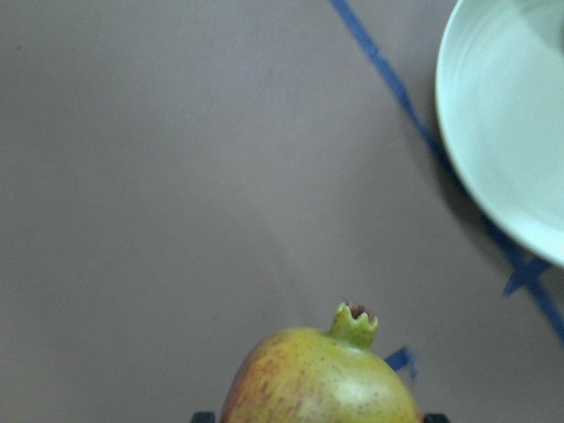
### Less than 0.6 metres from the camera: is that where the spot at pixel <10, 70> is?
yes

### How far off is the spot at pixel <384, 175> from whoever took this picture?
about 0.276 metres

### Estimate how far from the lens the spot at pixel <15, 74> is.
about 0.293 metres

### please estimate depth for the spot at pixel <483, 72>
about 0.279 metres

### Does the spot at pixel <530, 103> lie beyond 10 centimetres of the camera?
yes

